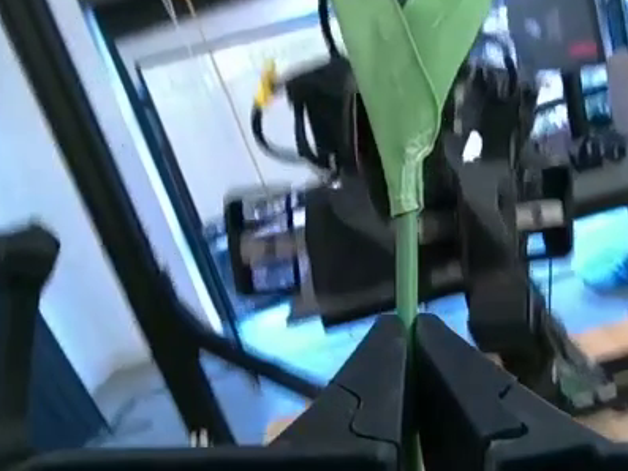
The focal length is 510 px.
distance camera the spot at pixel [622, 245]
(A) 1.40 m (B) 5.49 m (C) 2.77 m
C
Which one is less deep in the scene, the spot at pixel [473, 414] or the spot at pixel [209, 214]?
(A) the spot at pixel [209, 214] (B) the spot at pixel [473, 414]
B
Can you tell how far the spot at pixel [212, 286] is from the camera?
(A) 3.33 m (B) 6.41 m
A
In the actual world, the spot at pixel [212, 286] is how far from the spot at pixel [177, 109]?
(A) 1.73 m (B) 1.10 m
B
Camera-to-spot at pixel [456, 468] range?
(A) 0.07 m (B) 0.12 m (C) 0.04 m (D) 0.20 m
A
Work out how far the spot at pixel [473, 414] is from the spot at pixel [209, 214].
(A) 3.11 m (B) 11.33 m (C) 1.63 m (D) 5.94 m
A
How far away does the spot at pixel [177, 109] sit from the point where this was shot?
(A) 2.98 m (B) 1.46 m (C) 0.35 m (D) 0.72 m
A
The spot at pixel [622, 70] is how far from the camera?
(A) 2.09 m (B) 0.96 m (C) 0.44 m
A
